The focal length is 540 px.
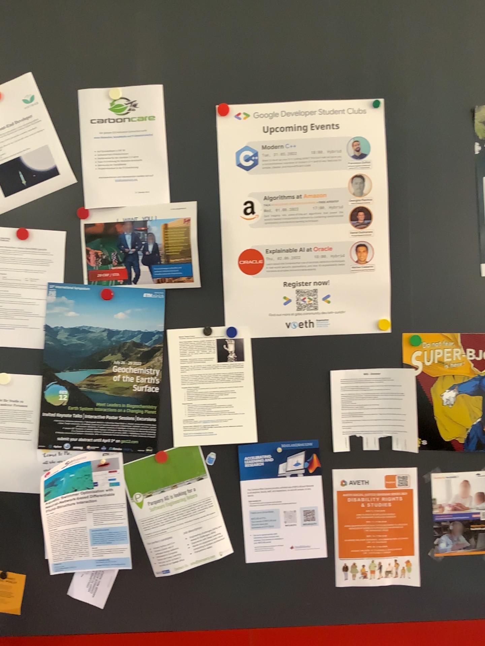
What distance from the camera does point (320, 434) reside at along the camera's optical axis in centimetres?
136

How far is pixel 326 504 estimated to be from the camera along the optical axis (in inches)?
53.3

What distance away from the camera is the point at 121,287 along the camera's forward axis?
135 cm

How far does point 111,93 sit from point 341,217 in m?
0.65

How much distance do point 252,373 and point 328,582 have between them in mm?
562

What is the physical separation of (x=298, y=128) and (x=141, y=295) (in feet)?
1.87

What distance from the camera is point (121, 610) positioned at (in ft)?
4.44

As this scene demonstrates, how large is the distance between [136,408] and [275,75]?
0.90 meters

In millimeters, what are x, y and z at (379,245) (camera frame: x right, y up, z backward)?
(343, 177, -1341)

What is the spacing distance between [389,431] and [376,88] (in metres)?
0.86

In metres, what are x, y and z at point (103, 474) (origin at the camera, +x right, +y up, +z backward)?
(-0.35, -0.40, -1.35)

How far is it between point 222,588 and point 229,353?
23.4 inches

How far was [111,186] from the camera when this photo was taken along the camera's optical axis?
4.40 ft

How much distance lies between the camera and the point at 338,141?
1.34 meters

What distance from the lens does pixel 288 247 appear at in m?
1.34

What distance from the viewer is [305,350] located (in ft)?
4.44

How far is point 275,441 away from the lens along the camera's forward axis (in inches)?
53.3

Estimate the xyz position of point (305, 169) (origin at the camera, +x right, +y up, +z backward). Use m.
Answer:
(0.16, 0.37, -1.34)
